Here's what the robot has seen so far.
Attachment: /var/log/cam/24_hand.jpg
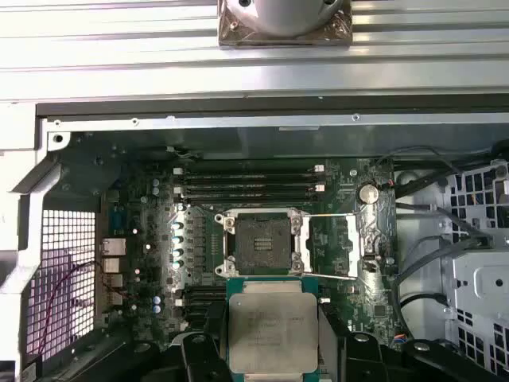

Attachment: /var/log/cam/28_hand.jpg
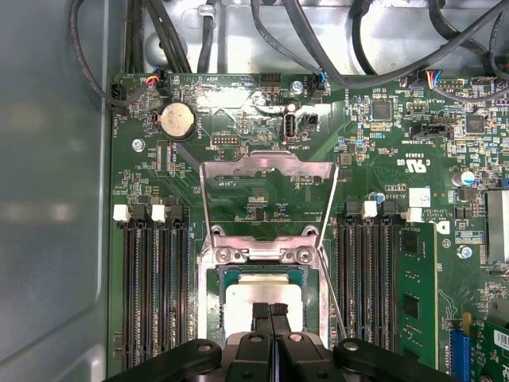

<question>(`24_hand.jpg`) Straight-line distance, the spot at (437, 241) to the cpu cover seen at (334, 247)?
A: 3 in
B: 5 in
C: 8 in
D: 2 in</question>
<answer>B</answer>
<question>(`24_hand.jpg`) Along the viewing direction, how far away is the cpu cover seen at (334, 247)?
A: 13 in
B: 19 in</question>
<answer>A</answer>
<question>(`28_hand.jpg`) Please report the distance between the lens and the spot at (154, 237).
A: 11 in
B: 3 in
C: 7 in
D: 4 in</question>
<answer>C</answer>
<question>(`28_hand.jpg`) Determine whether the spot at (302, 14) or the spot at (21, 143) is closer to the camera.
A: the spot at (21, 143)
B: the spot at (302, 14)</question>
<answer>A</answer>
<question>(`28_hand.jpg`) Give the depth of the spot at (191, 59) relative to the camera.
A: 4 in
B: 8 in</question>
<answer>B</answer>
